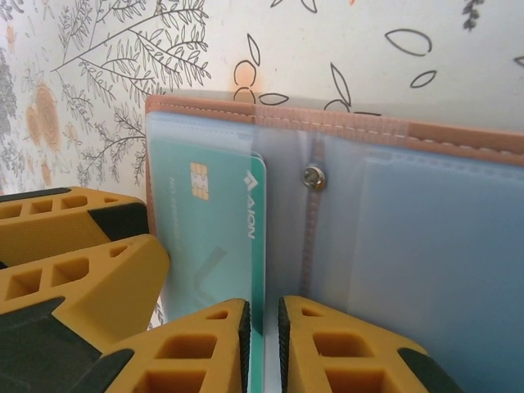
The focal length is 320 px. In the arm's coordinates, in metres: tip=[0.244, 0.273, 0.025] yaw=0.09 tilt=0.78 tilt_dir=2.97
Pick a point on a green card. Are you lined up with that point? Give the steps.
Green card: at (217, 237)
Spot straight below the gripper: (285, 299)
Gap right in the picture ≈ -0.027 m
Gap up in the picture ≈ 0.014 m
Picture right, in the arm's axes = (cos(yaw), sin(yaw)) = (cos(0.09), sin(0.09)) = (0.996, 0.090)
Picture up, in the arm's axes = (-sin(yaw), cos(yaw)) = (-0.090, 0.996)
Move = gap right × picture right + gap up × picture up = -0.027 × (0.996, 0.090) + 0.014 × (-0.090, 0.996) = (-0.028, 0.012) m
Goal = tip + move = (0.244, 0.273) + (-0.028, 0.012) = (0.216, 0.285) m
Distance to move = √((-0.028)² + 0.012²) = 0.030 m
Lined up (within 0.02 m)? 0.030 ≥ 0.02, so no
